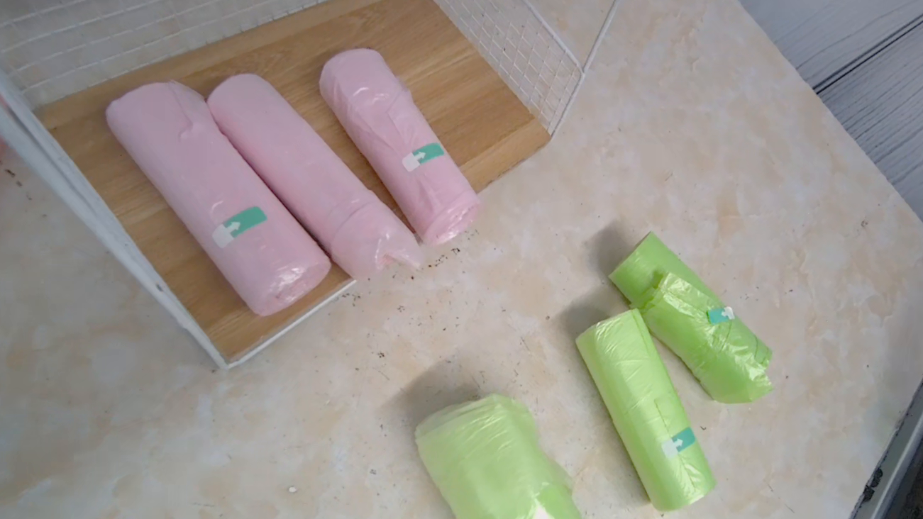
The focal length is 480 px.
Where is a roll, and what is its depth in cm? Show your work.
Location: (616, 344)
Opposite edges: (615, 427), (678, 397)
Apparent span = √((678 − 615)² + (427 − 397)²) = 70 px
True span ≈ 4.8 cm
Distance from the camera = focal length × true span / apparent span = 480 × 4.8 / 70 = 32.9 cm
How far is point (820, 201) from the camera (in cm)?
51.5
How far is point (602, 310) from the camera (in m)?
0.384
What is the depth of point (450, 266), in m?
0.353
